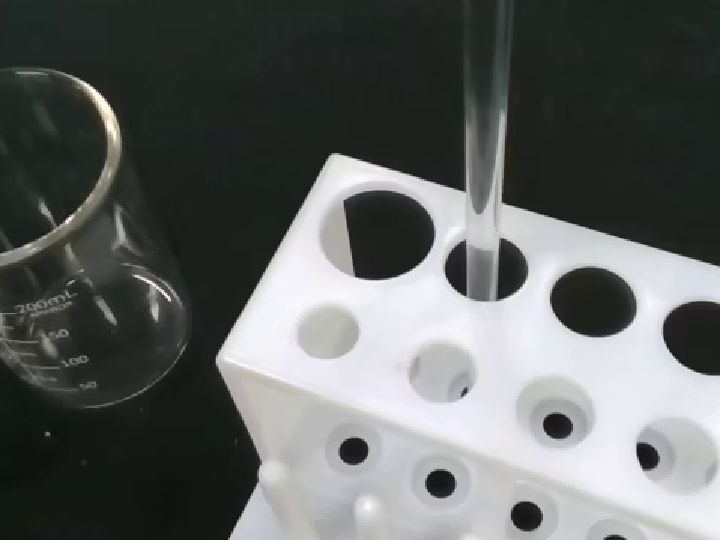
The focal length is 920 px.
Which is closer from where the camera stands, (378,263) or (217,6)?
(378,263)

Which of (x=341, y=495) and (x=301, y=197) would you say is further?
(x=301, y=197)

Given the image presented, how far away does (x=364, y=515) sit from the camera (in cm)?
22.2

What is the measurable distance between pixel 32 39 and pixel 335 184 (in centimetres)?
23.0

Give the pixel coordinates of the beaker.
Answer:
(36, 245)

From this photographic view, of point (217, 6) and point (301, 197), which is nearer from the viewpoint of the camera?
point (301, 197)

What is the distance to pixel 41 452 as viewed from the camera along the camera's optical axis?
315mm

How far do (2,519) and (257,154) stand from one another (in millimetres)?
165

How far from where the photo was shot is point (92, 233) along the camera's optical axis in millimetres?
251

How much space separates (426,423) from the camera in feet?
0.716

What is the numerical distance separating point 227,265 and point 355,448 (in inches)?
3.54

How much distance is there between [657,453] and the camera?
0.295m

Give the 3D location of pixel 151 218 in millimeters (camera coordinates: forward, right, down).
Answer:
(287, -64, -16)

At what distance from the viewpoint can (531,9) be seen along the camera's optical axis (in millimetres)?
409

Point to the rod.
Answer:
(484, 140)

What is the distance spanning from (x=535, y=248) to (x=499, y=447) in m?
0.055

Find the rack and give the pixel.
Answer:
(561, 409)

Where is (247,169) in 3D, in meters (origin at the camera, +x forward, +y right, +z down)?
(0.373, -0.045, -0.041)

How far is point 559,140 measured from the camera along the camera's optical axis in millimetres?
368

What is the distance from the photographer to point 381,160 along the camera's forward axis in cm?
37.0
